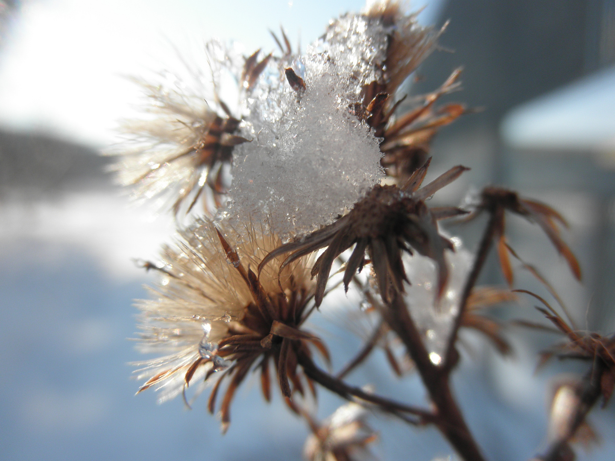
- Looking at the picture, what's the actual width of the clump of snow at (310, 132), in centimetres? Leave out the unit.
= 1
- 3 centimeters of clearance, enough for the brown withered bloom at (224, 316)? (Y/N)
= Y
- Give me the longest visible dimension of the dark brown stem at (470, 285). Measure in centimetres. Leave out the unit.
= 2
